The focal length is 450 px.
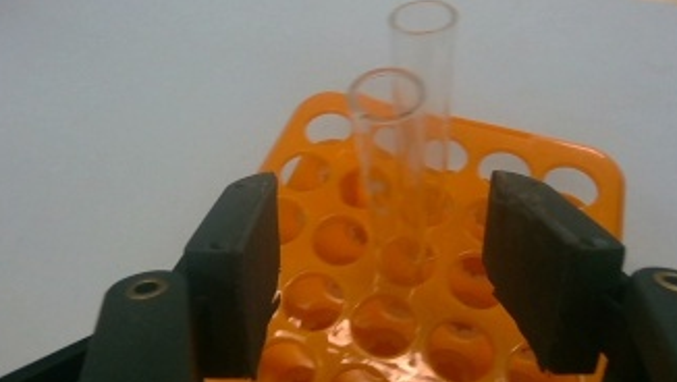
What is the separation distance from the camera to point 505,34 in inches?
10.71

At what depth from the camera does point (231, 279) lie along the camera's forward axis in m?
0.073

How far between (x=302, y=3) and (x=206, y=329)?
0.914 ft

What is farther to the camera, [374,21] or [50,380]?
[374,21]

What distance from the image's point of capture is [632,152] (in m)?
0.213

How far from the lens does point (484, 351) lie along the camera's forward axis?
0.122 metres

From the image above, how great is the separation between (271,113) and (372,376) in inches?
6.60

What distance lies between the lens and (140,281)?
73mm

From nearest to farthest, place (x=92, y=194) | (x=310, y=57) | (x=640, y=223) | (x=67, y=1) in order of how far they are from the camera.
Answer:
(x=640, y=223)
(x=92, y=194)
(x=310, y=57)
(x=67, y=1)

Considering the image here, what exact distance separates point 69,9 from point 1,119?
0.353ft

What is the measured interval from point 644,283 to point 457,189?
0.287 ft

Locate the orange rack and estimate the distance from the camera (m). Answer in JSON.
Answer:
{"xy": [576, 171], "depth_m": 0.157}

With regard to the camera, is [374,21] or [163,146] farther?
[374,21]

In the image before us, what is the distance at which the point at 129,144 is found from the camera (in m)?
0.248

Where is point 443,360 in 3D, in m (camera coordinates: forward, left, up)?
(0.122, -0.029, -0.047)

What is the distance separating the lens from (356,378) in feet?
0.396

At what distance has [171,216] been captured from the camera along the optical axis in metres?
0.217

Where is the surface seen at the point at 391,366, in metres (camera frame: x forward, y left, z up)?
(0.121, -0.015, -0.048)
